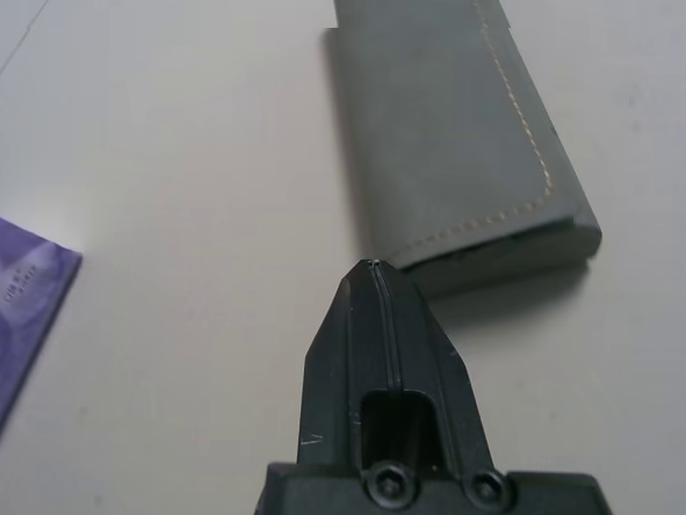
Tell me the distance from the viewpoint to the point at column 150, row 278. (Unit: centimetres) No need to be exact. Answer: 20
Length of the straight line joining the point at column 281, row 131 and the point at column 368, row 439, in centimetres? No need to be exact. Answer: 16
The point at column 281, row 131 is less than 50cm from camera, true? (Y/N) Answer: Y.
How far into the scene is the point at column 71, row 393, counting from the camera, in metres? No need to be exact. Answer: 0.18
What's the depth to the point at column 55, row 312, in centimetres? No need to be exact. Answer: 21
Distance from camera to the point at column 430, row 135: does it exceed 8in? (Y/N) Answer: N.
